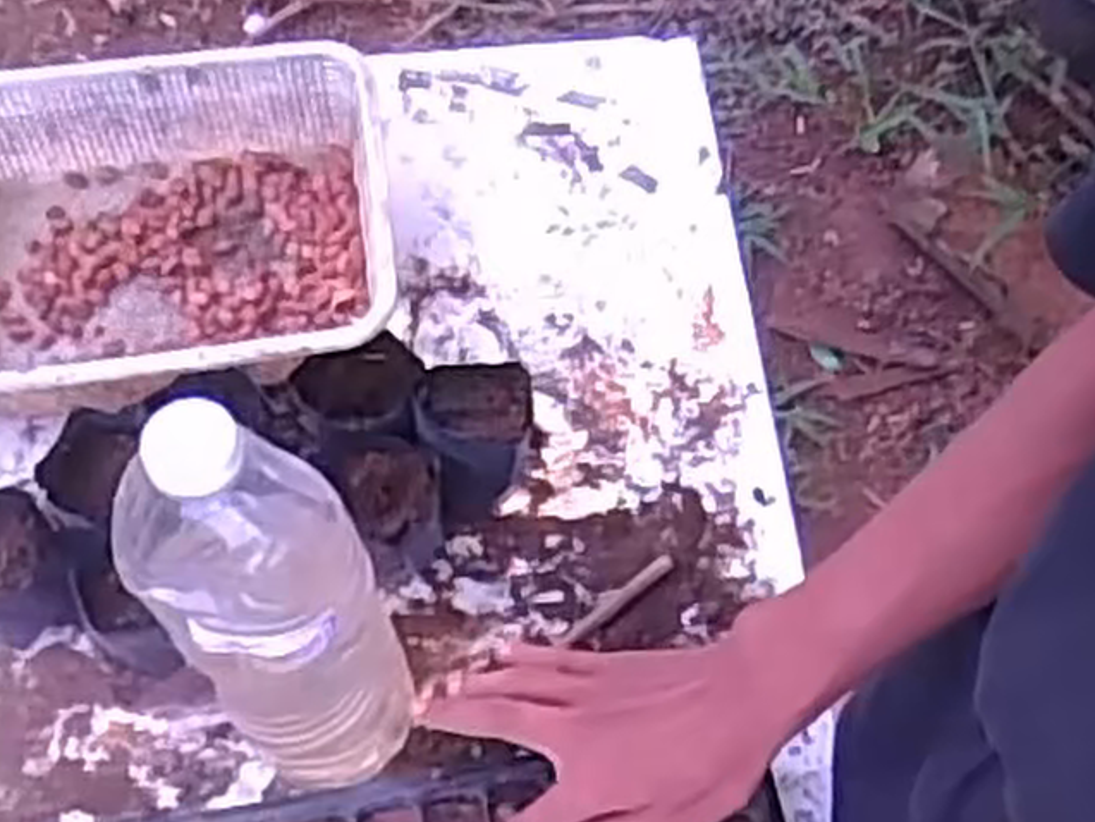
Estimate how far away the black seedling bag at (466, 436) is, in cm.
76.0
